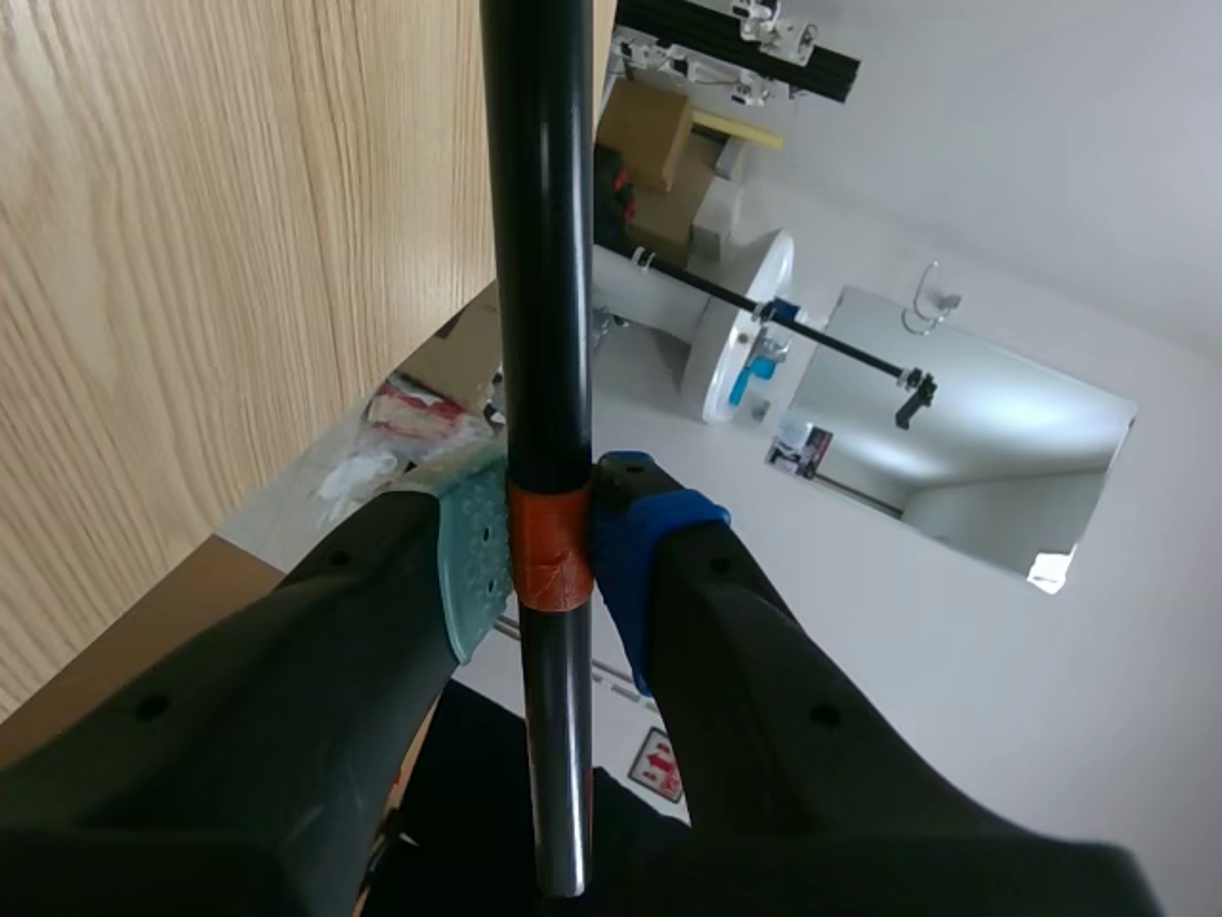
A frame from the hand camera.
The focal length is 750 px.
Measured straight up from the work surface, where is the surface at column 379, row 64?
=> 0 in
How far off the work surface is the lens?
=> 6 in
